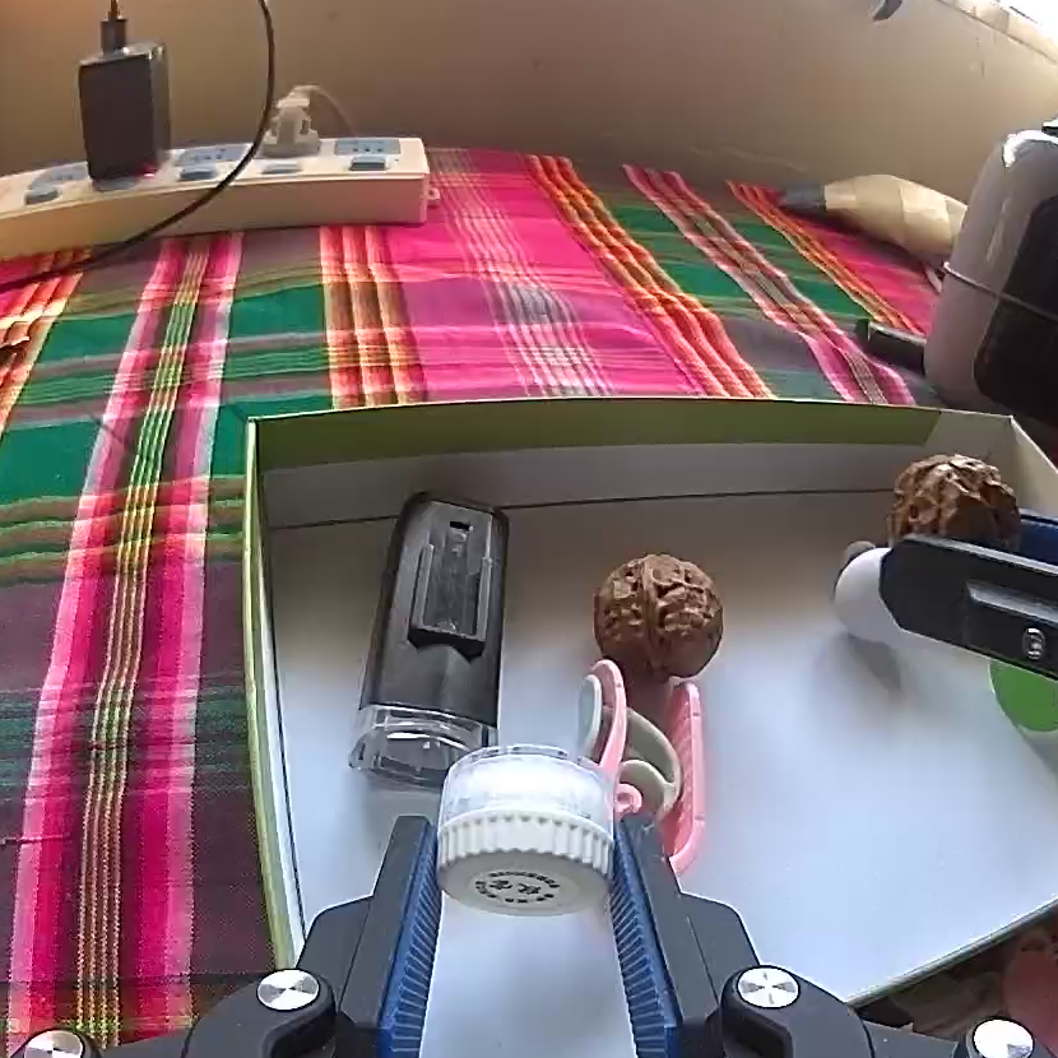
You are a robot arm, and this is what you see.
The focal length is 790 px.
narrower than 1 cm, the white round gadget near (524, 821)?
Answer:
No
